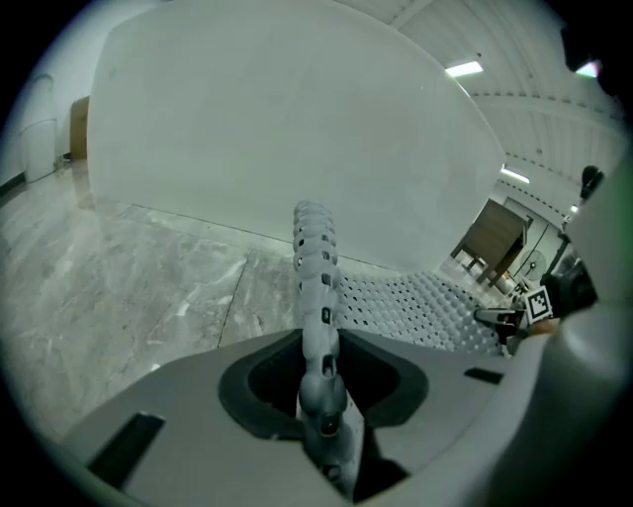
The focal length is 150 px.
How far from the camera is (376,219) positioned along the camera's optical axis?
14.90 inches

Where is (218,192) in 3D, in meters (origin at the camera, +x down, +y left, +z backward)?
(-0.144, 0.234, -0.298)

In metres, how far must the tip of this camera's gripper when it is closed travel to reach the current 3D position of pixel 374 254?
0.380

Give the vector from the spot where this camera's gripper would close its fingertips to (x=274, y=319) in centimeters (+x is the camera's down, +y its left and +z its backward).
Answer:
(4.5, 7.4, -10.0)

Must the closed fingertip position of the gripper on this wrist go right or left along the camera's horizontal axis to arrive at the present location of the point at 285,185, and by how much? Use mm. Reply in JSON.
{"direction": "left", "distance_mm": 81}

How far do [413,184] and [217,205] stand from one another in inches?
19.51

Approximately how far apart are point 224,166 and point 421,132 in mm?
452

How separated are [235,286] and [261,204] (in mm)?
198

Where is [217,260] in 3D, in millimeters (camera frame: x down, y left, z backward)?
(13, 193, -254)

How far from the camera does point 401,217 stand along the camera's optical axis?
0.380 metres

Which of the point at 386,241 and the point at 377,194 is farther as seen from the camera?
the point at 386,241

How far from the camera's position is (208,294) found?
19.6 centimetres

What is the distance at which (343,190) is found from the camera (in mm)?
328

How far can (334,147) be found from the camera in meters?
0.269

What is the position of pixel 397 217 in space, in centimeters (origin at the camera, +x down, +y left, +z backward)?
(-10.1, -21.8, -38.0)

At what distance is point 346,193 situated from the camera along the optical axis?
33.2 centimetres

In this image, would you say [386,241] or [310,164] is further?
[386,241]

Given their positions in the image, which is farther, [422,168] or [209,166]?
[422,168]

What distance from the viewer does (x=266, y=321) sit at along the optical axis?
203 mm

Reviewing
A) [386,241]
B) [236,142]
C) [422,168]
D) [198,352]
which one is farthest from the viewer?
[386,241]

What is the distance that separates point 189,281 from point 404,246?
1.793 ft

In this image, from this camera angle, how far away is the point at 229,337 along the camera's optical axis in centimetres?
16.4

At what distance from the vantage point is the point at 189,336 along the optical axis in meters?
0.140

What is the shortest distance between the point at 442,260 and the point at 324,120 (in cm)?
64.0

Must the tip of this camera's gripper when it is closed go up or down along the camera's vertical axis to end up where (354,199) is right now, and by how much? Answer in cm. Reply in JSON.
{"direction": "up", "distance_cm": 18.5}

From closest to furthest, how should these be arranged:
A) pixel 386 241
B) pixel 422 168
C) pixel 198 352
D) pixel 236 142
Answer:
1. pixel 198 352
2. pixel 236 142
3. pixel 422 168
4. pixel 386 241

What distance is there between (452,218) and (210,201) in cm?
71.4
